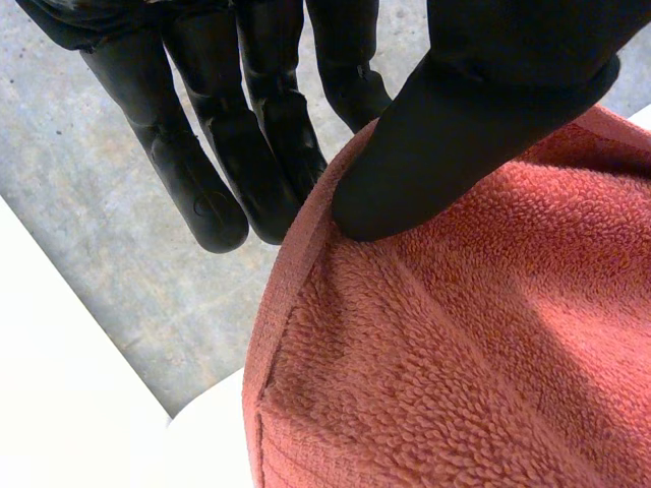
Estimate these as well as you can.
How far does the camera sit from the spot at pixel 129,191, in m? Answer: The camera is 0.626 m from the spot at pixel 129,191.
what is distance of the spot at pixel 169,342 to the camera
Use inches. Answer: It's 26.1 in away.
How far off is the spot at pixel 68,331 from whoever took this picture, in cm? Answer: 56.4 cm.
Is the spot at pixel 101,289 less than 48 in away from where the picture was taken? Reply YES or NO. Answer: YES
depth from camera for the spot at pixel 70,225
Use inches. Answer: 24.5 in.
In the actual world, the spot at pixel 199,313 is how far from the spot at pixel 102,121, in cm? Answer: Around 33.7 cm, point to point.
